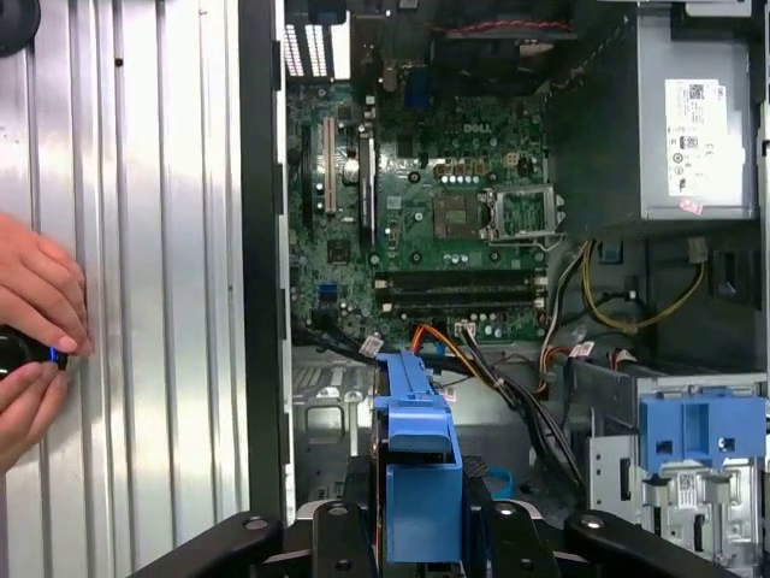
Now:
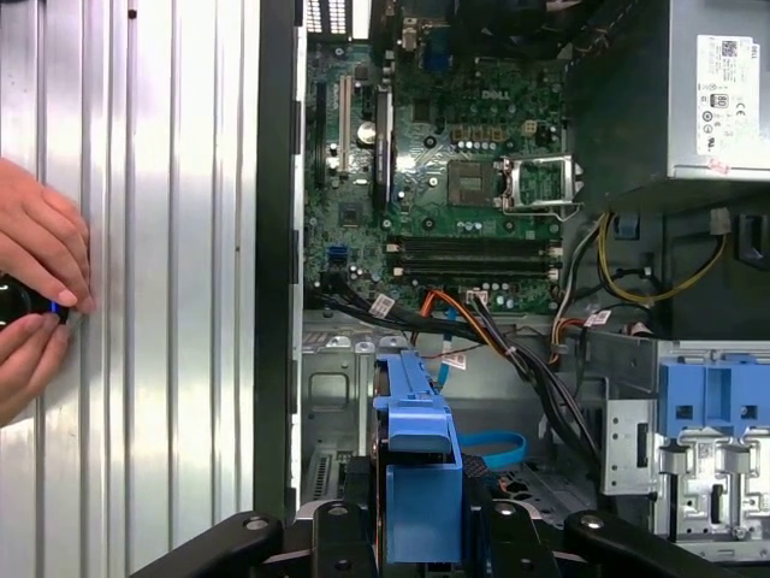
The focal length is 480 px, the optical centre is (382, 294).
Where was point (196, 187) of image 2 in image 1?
[188, 230]
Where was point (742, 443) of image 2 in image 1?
[722, 473]
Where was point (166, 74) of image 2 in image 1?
[154, 119]
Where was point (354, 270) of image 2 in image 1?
[344, 306]
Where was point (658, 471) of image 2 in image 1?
[641, 504]
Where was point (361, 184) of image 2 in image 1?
[348, 222]
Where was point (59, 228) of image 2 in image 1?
[56, 277]
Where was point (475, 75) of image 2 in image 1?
[456, 111]
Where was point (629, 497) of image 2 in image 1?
hidden
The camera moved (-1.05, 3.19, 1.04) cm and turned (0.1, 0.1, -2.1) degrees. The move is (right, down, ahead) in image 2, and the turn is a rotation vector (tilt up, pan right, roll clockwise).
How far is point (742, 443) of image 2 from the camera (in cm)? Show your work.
Match in image 1: (722, 473)
Lens distortion: small
Corrected for the turn = (722, 473) rotated by (-0.1, -0.1, 2.1) degrees = (714, 486)
Parallax in y = 486 - 443 = 43 px
Pixels from centre = 486 - 294 = 192 px
Depth = (focal length · move down - pixels from centre · move ahead) / parallax = (480 · 3.19 - 192 · 1.04) / 43 = (1531.2 - 199.68) / 43 = 1331.52 / 43 = 31.0 cm
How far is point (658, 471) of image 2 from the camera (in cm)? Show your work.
Match in image 1: (641, 504)
Lens distortion: small
Corrected for the turn = (641, 504) rotated by (-0.1, -0.1, 2.1) degrees = (632, 514)
Parallax in y = 514 - 471 = 43 px
Pixels from centre = 514 - 294 = 220 px
Depth = (focal length · move down - pixels from centre · move ahead) / parallax = (480 · 3.19 - 220 · 1.04) / 43 = (1531.2 - 228.8) / 43 = 1302.4 / 43 = 30.3 cm
